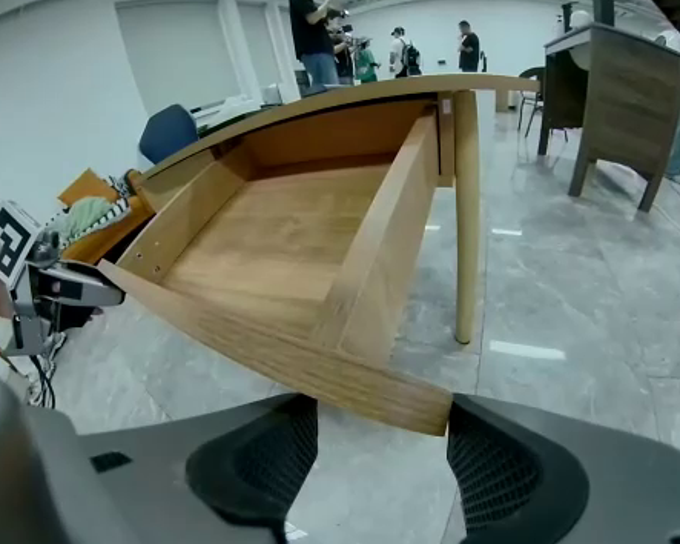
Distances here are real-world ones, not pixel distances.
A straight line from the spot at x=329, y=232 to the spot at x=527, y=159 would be 1.686 meters long.
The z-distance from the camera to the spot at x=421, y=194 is 0.187 meters.
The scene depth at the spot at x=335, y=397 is 0.073 meters.
